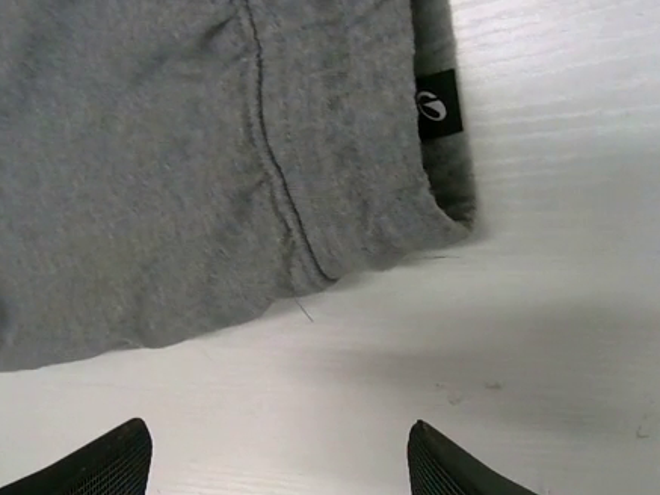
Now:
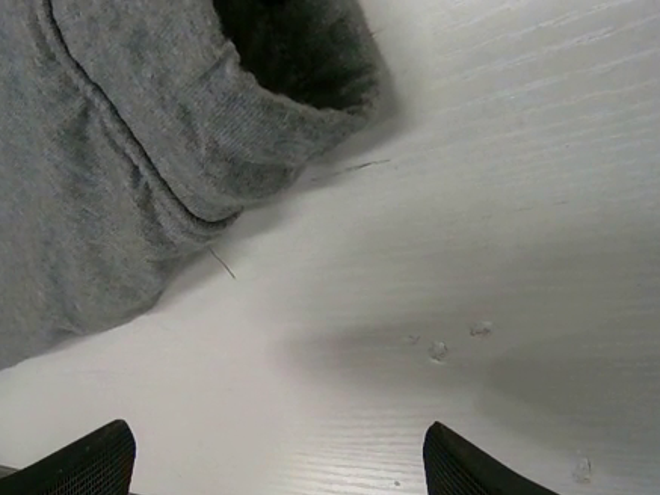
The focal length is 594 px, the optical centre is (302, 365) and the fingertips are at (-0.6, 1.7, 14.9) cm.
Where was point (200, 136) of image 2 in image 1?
[369, 222]
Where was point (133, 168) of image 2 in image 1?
[287, 230]
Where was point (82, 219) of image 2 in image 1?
[214, 257]
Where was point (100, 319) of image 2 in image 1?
[175, 338]
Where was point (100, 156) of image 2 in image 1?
[256, 214]
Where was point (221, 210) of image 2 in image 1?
[344, 272]
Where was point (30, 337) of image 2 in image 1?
[81, 344]
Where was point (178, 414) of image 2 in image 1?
[183, 431]
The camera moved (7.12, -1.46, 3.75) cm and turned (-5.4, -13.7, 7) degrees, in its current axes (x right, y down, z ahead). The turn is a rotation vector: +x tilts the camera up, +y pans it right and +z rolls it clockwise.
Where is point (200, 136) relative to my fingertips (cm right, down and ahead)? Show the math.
Match in image 1: (369, 222)
Lens distortion: small
With the camera's turn undone = (369, 222) rotated by (5.4, 13.7, -7) degrees = (500, 134)
Shift in x = 500 − 200 = 300 px
Pixels from centre = 500 − 302 = 198 px
Depth = (focal length × move right − pixels from centre × move ahead) ÷ shift = (594 × 7.12 − 198 × 3.75) ÷ 300 = (4229.28 − 742.5) ÷ 300 = 3486.78 ÷ 300 = 11.6 cm
Right of the camera = (x − centre x) × depth ÷ focal length = (200 − 302) × 11.6 ÷ 594 = -2.0 cm
Down from the camera = (y − centre y) × depth ÷ focal length = (136 − 365) × 11.6 ÷ 594 = -4.5 cm
Offset = (right, down, depth) − fingertips = (-2.0, -4.5, 11.6) − (-0.6, 1.7, 14.9) = (-1.4, -6.2, -3.3) cm
Would closing now pinch that exact spot? no
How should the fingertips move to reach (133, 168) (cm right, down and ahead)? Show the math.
Match in image 1: (287, 230)
Lens distortion: small
With the camera's turn undone = (287, 230) rotated by (5.4, 13.7, -7) degrees = (411, 160)
Shift in x = 411 − 133 = 278 px
Pixels from centre = 411 − 302 = 109 px
Depth = (focal length × move right − pixels from centre × move ahead) ÷ shift = (594 × 7.12 − 109 × 3.75) ÷ 278 = (4229.28 − 408.75) ÷ 278 = 3820.53 ÷ 278 = 13.7 cm
Right of the camera = (x − centre x) × depth ÷ focal length = (133 − 302) × 13.7 ÷ 594 = -3.9 cm
Down from the camera = (y − centre y) × depth ÷ focal length = (168 − 365) × 13.7 ÷ 594 = -4.5 cm
Offset = (right, down, depth) − fingertips = (-3.9, -4.5, 13.7) − (-0.6, 1.7, 14.9) = (-3.3, -6.2, -1.2) cm
Would closing now pinch that exact spot? no
